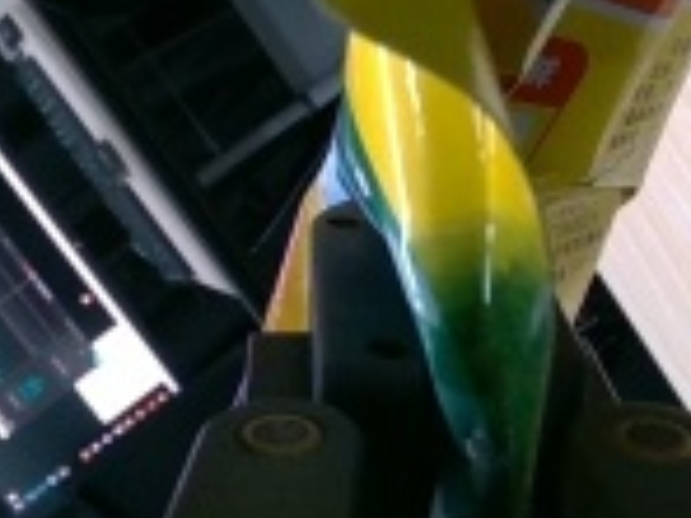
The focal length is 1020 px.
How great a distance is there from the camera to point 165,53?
210.4cm

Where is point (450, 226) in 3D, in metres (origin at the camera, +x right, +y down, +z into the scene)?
(0.009, -0.003, 0.087)

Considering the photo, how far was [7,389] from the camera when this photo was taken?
1.763m

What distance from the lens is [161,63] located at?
210.2cm

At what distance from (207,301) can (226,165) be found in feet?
0.855

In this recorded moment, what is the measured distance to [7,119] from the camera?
1.773 meters

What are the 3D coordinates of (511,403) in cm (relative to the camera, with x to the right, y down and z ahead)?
(1.3, 1.2, 8.3)

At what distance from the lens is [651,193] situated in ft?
1.728

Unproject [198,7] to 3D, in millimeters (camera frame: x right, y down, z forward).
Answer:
(-306, -522, 2118)

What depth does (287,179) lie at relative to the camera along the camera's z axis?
2049mm

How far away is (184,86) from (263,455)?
82.74 inches

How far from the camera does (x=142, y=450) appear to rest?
184.8 cm

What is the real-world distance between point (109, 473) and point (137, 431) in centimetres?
9.6

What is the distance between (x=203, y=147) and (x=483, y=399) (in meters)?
1.760

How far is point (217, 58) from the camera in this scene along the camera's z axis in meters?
2.138

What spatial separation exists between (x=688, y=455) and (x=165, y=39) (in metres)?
2.116

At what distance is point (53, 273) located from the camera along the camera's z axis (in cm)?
177.3
